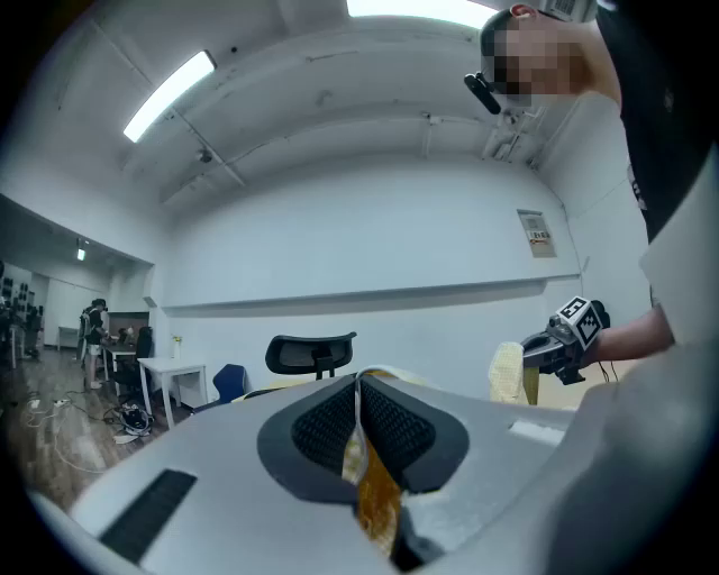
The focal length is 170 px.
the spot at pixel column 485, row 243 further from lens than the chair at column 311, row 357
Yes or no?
Yes
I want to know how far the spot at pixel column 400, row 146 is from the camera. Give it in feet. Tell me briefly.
Roughly 5.0 ft from the viewpoint.
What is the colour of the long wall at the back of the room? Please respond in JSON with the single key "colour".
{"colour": "white"}
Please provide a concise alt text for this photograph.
A wide-angle view from a gripper shows a white-walled room in which a person holds a device bearing square black-and-white markers.
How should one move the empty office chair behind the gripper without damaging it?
One should hold it firmly by a sturdy part of its frame and move it slowly, keeping clear of nearby objects.
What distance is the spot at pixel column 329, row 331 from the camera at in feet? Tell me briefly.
Around 4.7 ft.
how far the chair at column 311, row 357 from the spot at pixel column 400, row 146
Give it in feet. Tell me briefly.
Best guess: 7.0 ft.
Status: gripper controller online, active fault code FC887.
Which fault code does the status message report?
Fault code FC887.
